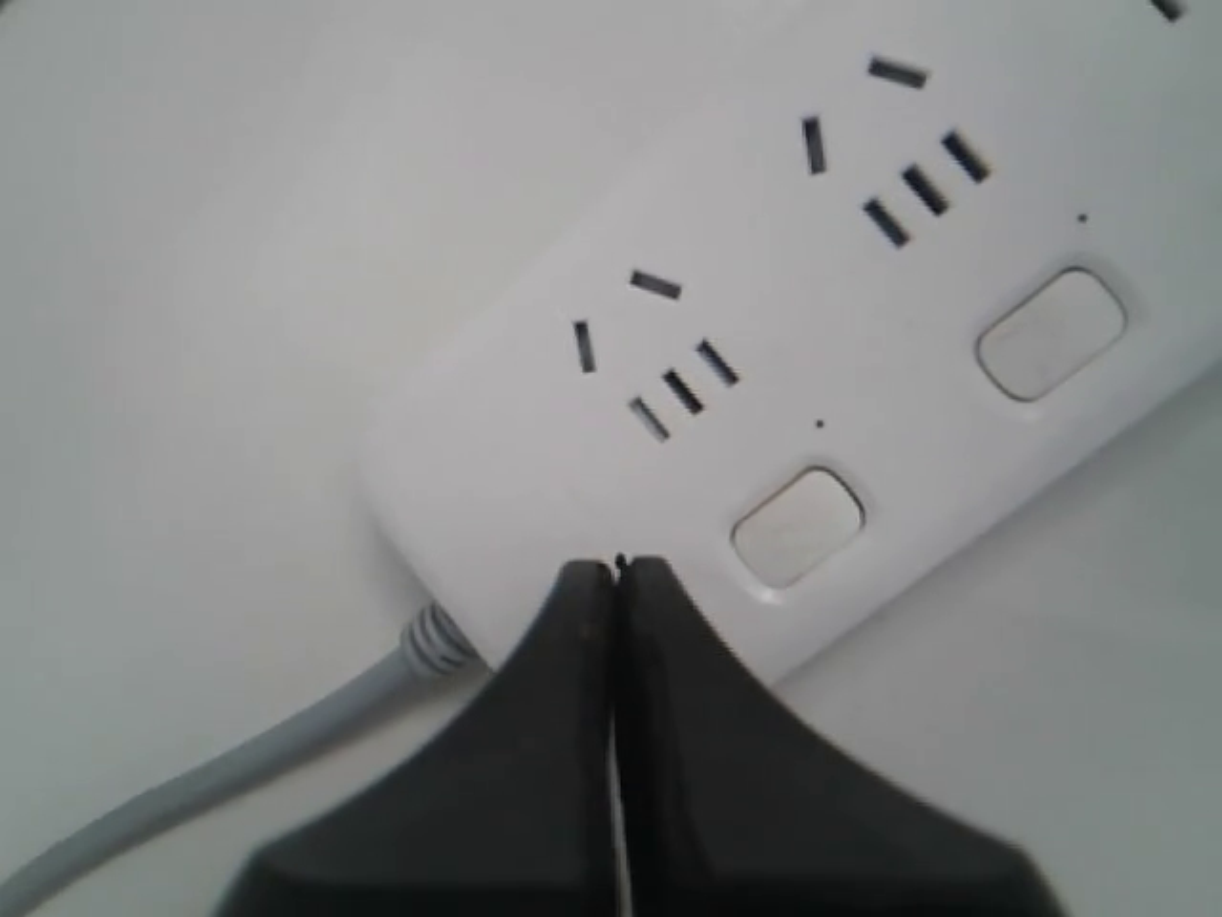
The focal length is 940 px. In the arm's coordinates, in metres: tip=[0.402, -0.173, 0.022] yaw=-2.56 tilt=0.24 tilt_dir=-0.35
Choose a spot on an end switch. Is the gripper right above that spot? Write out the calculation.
End switch: pixel (799, 528)
Going straight down, the gripper lands at: (651, 566)
Gap right in the picture: about 0.022 m
Gap up in the picture: about 0.015 m
Picture right, in the arm's axes = (cos(yaw), sin(yaw)) = (cos(-2.56), sin(-2.56)) = (-0.836, -0.549)
Picture up, in the arm's axes = (-sin(yaw), cos(yaw)) = (0.549, -0.836)
Move = gap right * picture right + gap up * picture up = 0.022 * (-0.836, -0.549) + 0.015 * (0.549, -0.836) = (-0.010, -0.025) m
New position = tip + move = (0.402, -0.173) + (-0.010, -0.025) = (0.392, -0.198) m
Length of the move = sqrt((-0.010)^2 + (-0.025)^2) = 0.027 m
Lined up (within 0.02 m)? 0.027 >= 0.02, so no
